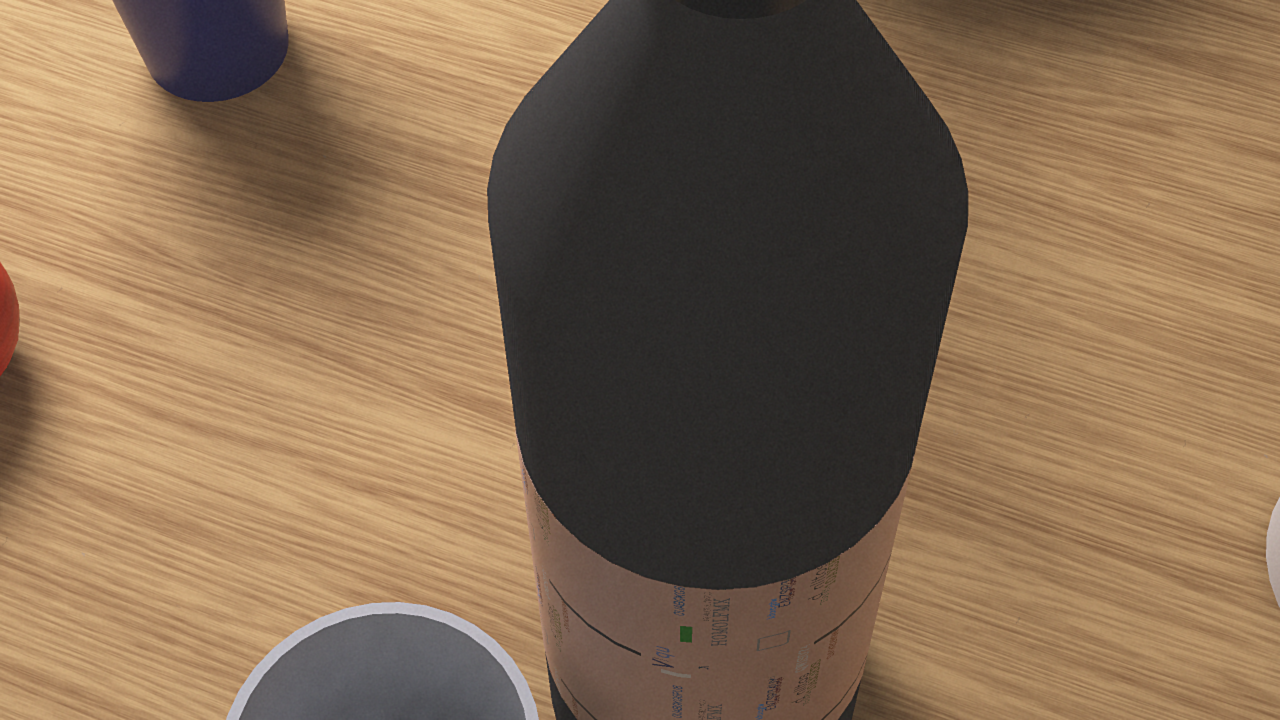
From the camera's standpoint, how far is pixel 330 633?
0.470 metres

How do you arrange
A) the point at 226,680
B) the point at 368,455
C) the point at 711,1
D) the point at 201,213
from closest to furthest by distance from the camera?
the point at 711,1 < the point at 226,680 < the point at 368,455 < the point at 201,213

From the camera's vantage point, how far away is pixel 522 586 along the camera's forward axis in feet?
1.830

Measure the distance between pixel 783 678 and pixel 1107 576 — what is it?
16.2cm

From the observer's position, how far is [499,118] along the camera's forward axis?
2.137ft

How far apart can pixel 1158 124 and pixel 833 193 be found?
37.5 centimetres

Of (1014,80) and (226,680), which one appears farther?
(1014,80)

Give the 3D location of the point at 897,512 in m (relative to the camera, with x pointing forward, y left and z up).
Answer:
(0.411, -0.056, -0.033)

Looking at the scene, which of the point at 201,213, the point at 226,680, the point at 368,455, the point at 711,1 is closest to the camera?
the point at 711,1

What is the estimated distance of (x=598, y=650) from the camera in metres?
0.437

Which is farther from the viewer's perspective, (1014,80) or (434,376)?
(1014,80)

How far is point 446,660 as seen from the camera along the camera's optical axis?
1.602 ft

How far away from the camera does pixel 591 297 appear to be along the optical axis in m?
0.320

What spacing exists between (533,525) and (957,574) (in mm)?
181

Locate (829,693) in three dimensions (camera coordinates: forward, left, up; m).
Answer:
(0.465, -0.047, -0.082)

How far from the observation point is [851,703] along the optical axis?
502mm

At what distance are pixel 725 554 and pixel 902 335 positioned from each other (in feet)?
0.227

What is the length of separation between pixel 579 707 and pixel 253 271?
8.32 inches

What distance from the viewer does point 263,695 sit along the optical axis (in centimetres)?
46.5

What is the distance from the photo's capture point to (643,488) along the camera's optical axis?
35.5 centimetres

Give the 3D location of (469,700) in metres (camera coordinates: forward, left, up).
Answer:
(0.507, 0.046, -0.092)

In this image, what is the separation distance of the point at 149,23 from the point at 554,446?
31.7 cm
